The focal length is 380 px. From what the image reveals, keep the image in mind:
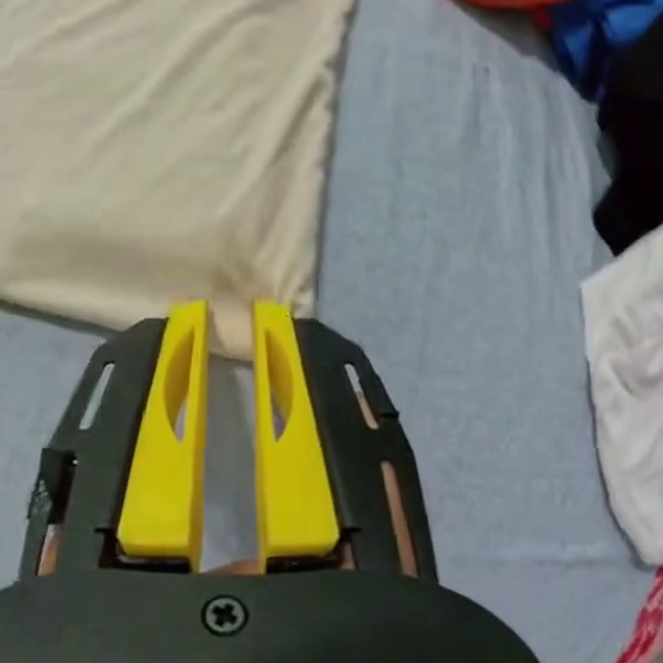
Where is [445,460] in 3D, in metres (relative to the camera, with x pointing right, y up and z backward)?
(0.073, -0.078, -0.226)

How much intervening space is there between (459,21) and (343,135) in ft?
0.638

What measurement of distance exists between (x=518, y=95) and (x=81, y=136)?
1.172ft

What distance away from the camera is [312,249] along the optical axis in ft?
0.766

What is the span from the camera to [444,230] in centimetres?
24.6

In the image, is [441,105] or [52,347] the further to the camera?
[441,105]

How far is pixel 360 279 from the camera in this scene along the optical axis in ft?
0.770

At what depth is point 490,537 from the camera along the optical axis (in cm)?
22.4

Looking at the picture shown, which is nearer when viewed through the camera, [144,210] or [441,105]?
[144,210]

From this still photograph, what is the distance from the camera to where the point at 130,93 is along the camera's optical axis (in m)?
0.228

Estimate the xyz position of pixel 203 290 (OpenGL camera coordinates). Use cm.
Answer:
(-7.6, 2.5, -21.6)

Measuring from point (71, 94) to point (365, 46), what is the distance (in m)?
0.247

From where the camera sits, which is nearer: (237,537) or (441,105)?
(237,537)

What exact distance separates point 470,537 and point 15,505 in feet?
1.016

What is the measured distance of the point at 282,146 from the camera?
0.230 meters

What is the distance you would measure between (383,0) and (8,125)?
0.358 metres

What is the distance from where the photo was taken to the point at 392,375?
0.752ft

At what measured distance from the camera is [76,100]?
224mm

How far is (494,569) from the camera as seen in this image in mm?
221

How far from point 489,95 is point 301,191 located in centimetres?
18.7

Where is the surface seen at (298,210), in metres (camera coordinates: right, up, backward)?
(-0.019, 0.076, -0.232)
